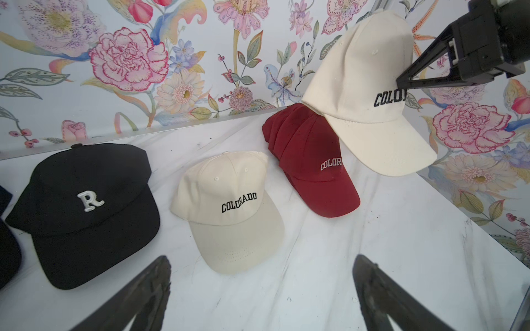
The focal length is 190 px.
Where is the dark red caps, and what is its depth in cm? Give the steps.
Position in the image: (309, 160)
Endpoints: (282, 110), (348, 213)
Apparent span = √((348 − 282)² + (213 − 110)²) = 122 px
Physical span ≈ 30.0 cm
Distance from the camera = focal length × physical span ÷ apparent span = 190 × 30.0 ÷ 122 = 46.7 cm
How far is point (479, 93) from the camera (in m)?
0.493
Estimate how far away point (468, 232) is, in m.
0.475
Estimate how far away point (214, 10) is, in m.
0.446
